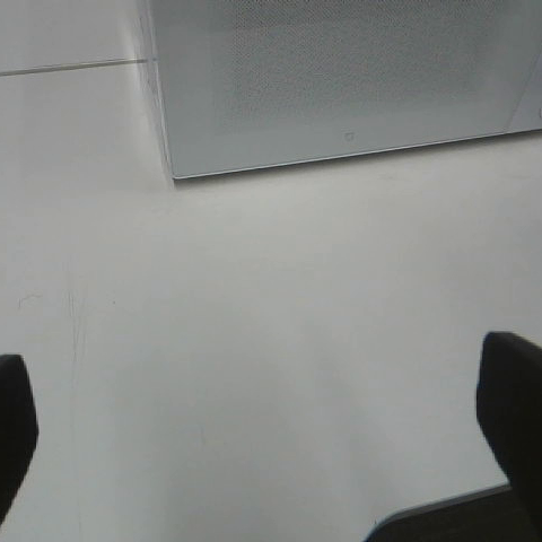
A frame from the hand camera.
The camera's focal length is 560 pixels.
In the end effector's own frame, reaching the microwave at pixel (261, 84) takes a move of nine millimetres right, thirty-three millimetres up and three hundred ninety millimetres forward.
